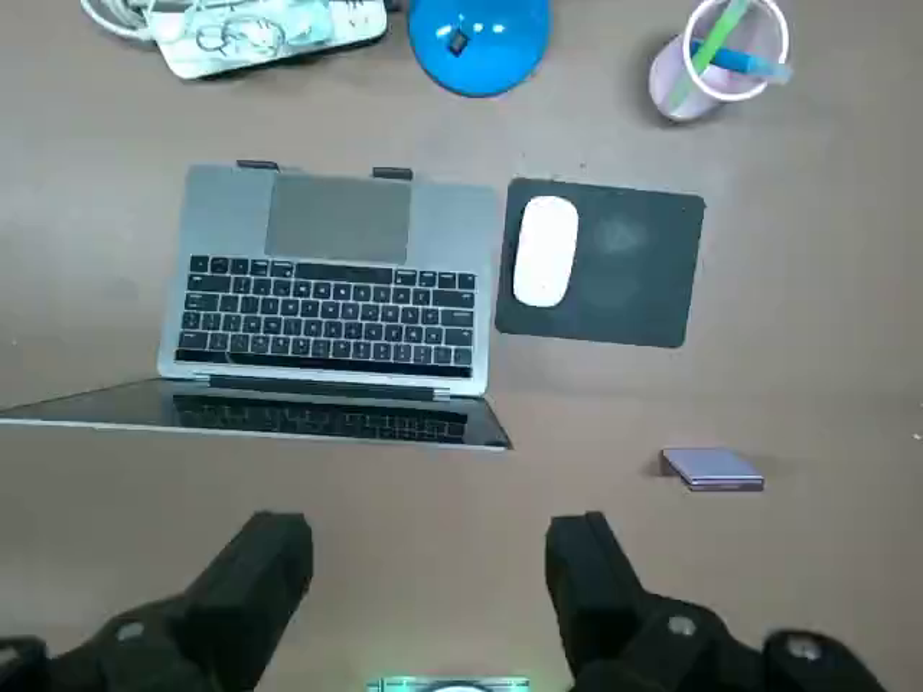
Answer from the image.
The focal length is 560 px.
- If the camera photo were rotated 360 degrees, which side of the silver laptop would the white mouse appear on: right or left?
= right
- If the picture were rotated 90 degrees clockwise, would the silver laptop appear below or above the white mouse?
= above
